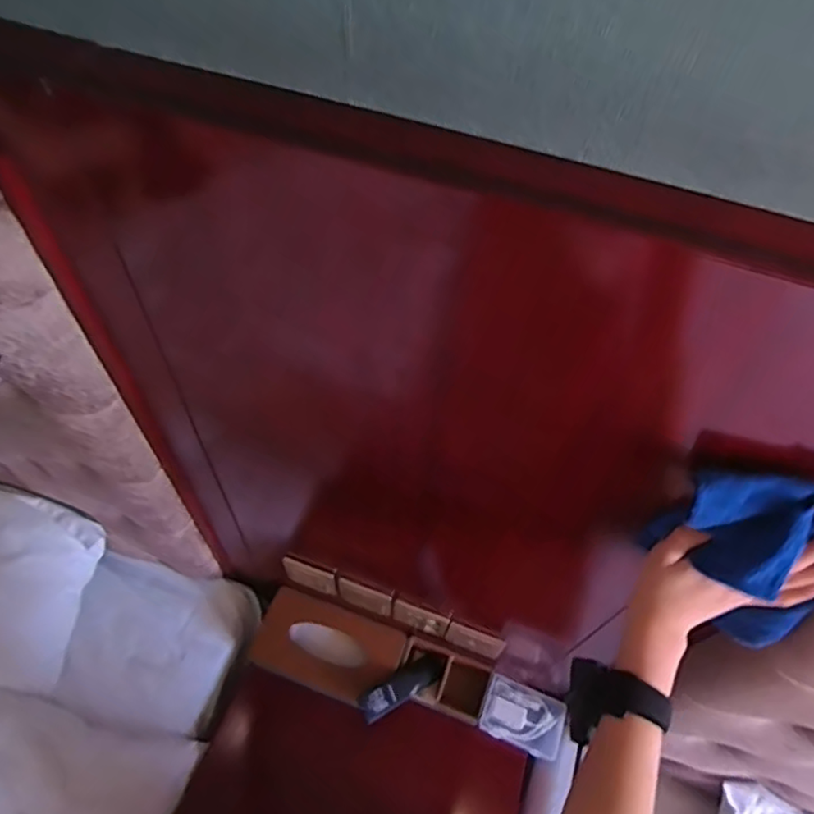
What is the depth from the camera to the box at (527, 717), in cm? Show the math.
Opposite edges: (483, 700), (562, 735)
Physical span parallel to the image plane ~ 14.5 cm
Apparent span = sqrt((562 - 483)**2 + (735 - 700)**2) = 86 px
Focal length ~ 570 px
Distance from the camera = focal length * physical span / apparent span = 570 * 14.5 / 86 = 96.1 cm
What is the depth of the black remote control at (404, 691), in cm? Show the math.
Opposite edges: (362, 713), (441, 660)
Physical span parallel to the image plane ~ 15.8 cm
Apparent span = sqrt((441 - 362)**2 + (713 - 660)**2) = 95 px
Distance from the camera = focal length * physical span / apparent span = 570 * 15.8 / 95 = 94.8 cm
